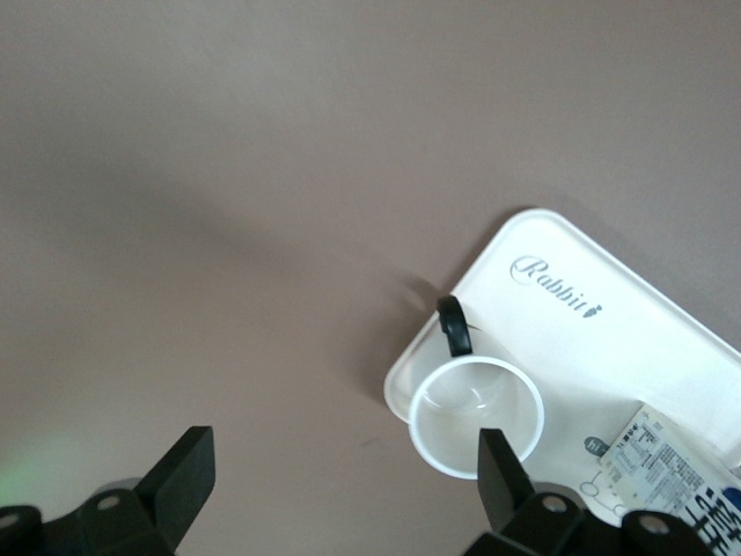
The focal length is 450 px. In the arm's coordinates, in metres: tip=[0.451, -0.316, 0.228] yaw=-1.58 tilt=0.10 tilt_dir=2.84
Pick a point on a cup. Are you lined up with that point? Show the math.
Cup: pixel (475, 393)
Going straight down, the gripper lands at: (369, 306)
Error right in the image ≈ 0.092 m
Error up in the image ≈ -0.079 m
Image right, in the arm's axes = (cos(yaw), sin(yaw)) = (cos(-1.58), sin(-1.58)) = (-0.009, -1.000)
Image up, in the arm's axes = (-sin(yaw), cos(yaw)) = (1.000, -0.009)
Move = error right · image right + error up · image up = 0.092 · (-0.009, -1.000) + (-0.079) · (1.000, -0.009) = (-0.080, -0.091) m
New position = tip + move = (0.451, -0.316) + (-0.080, -0.091) = (0.371, -0.407) m
Distance to move = √((-0.080)² + (-0.091)²) = 0.121 m
Lined up (within 0.02 m)? 0.121 ≥ 0.02, so no
